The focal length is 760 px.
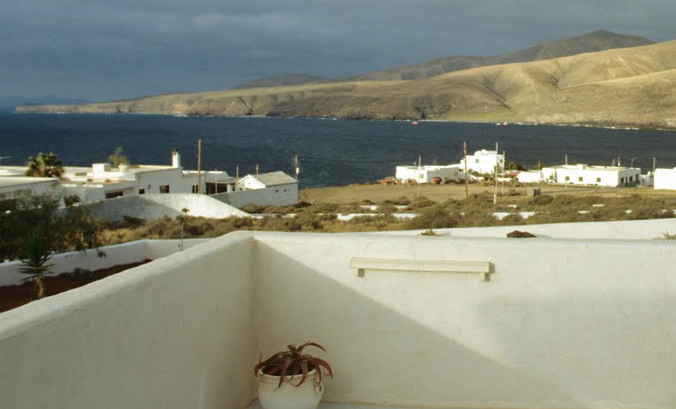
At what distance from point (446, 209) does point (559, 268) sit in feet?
95.3

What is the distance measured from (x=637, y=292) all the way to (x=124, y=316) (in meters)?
2.20

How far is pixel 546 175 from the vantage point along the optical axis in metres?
63.1

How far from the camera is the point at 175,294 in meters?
3.17

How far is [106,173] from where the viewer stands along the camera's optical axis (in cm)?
3982

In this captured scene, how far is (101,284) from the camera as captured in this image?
2.83 meters

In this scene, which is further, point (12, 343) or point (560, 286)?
point (560, 286)

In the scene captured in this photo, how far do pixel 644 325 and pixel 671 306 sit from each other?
146 millimetres

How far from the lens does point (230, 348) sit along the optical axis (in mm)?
3627

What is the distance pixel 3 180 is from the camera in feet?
120

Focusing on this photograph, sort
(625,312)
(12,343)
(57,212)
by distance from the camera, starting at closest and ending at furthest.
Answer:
(12,343)
(625,312)
(57,212)

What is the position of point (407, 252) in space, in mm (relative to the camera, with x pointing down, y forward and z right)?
(233, 3643, 334)

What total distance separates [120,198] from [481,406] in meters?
29.4

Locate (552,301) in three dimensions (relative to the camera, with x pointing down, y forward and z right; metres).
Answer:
(0.45, 3.47, 0.99)

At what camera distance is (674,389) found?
3.37 m

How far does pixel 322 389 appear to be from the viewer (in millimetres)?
3559

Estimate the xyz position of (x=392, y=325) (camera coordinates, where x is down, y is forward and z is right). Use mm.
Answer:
(590, 3687, 265)

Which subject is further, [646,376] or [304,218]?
[304,218]

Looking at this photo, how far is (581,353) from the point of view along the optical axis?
3.46 metres

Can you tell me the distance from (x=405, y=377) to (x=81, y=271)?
9298 millimetres

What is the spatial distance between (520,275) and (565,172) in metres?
62.5

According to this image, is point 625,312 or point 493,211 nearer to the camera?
point 625,312

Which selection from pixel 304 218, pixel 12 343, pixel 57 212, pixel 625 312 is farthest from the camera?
pixel 304 218
